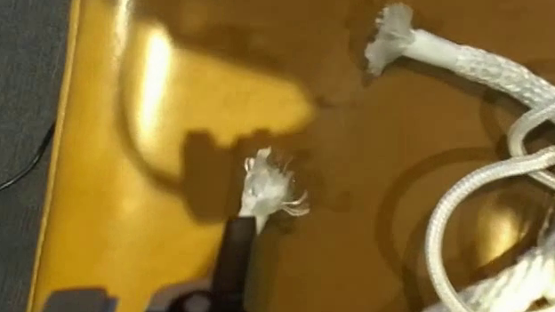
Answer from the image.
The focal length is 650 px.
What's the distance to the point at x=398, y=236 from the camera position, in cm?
28.9cm
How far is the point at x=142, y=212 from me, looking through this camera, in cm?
29.2cm
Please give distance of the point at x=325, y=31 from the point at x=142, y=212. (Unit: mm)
113mm
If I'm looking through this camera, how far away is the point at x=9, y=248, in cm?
109.8cm
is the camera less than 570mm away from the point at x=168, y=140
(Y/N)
Y
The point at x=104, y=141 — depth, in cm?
28.8cm
